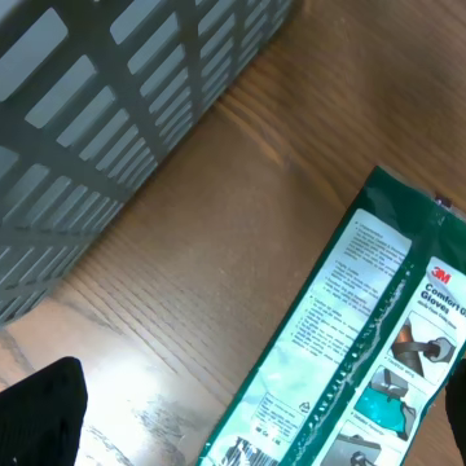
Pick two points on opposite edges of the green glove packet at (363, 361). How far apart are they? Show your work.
Physical size ≈ 13.2 cm
Edges: (287, 315), (432, 403)
Size in the image = √((432 - 287)² + (403 - 315)²) = 170 px
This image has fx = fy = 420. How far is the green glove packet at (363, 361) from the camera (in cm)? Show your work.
Depth = focal length · physical size / size in the image = 420 · 13.2 / 170 = 32.6 cm
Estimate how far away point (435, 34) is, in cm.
36.5
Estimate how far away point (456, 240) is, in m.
0.345
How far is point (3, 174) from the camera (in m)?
0.132
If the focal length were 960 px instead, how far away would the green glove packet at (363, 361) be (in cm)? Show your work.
Depth = focal length · physical size / size in the image = 960 · 13.2 / 170 = 74.5 cm
